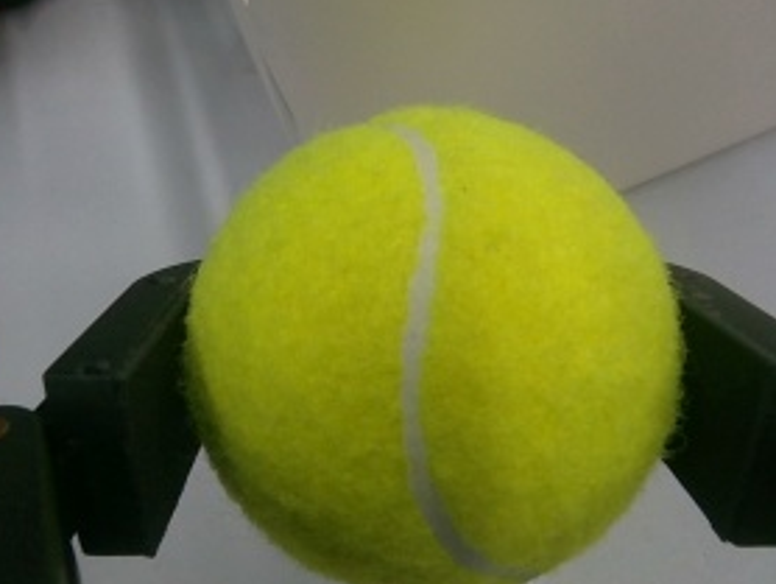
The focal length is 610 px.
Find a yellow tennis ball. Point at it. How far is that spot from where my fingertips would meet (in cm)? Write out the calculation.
Where the fingertips would meet: pixel (421, 347), depth ≈ 11.2 cm
Yellow tennis ball: pixel (434, 347), depth ≈ 6.5 cm
Forward = object depth - fingertip depth = 6.5 - 11.2 = -4.7 cm
Right of the fingertips ≈ -0.2 cm
Down from the fingertips ≈ -0.3 cm
Straight-line distance = √(forward² + right² + down²) = √((-4.7)² + (-0.2)² + (-0.3)²) = 4.7 cm
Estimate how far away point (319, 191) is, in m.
0.072
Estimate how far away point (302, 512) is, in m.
0.072
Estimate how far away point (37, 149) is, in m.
0.254
